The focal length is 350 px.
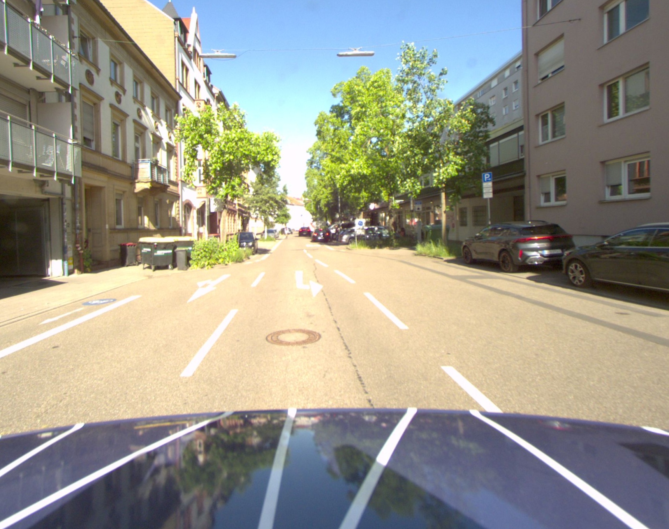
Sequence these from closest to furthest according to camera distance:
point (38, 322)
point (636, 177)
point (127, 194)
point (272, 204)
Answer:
point (38, 322)
point (636, 177)
point (127, 194)
point (272, 204)

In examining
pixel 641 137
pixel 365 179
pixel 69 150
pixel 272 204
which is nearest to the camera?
pixel 69 150

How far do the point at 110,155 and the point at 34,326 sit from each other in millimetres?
10729

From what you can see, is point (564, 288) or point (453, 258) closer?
point (564, 288)

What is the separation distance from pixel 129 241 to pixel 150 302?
9.81 meters

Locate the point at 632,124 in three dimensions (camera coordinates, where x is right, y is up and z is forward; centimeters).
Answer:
(948, 458, 1236)

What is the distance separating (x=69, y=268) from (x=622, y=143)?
1958 cm

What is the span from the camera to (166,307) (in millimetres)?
7789

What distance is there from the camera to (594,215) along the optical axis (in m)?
14.2

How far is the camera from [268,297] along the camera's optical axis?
28.3 ft

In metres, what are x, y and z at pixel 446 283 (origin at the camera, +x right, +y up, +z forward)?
(3.11, -0.49, 10.79)

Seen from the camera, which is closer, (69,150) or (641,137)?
(69,150)

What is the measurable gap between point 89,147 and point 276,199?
88.9 ft

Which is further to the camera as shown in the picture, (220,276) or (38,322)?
(220,276)

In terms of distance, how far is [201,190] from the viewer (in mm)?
27813

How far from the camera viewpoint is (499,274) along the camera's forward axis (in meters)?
12.7

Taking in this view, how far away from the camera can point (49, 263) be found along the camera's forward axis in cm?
1119

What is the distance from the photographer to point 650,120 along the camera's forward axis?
11741mm

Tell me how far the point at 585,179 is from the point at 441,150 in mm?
6342

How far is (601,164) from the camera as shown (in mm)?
13671

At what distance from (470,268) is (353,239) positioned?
16475 millimetres

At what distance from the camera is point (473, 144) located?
60.0 ft

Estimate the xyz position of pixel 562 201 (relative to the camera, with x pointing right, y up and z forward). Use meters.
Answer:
(10.39, 3.02, 17.66)
